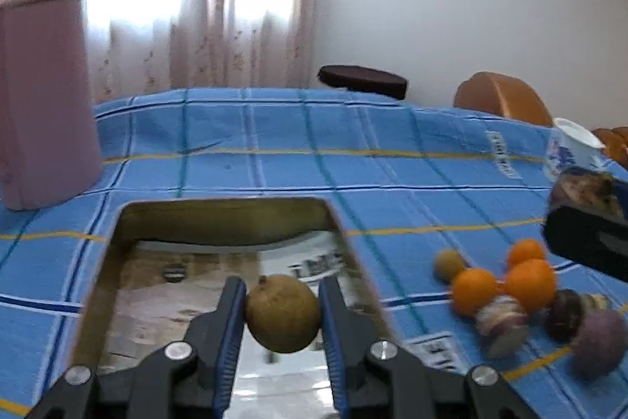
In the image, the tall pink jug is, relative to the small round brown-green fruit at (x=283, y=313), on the left.
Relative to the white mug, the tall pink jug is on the left in the image.
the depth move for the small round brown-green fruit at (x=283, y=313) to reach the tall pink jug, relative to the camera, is farther
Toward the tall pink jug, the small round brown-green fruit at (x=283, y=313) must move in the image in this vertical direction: up.
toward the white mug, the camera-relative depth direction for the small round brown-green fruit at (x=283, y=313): farther
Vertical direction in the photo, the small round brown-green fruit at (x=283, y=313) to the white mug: up.
